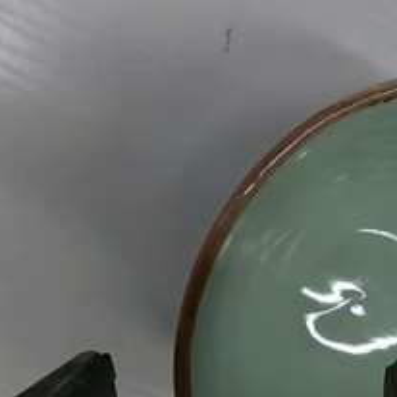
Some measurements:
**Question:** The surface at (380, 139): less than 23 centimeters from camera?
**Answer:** Yes

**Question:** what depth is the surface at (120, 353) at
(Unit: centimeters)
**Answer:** It's 20.9 centimeters away.

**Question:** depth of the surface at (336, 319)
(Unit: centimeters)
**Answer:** 19.6 centimeters from the camera.

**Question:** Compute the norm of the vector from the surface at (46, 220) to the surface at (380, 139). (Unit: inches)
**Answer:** The distance is about 3.5 inches.

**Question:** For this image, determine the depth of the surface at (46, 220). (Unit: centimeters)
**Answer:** It's about 20.2 centimeters away.

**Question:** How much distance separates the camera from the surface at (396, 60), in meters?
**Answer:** Around 0.213 meters.

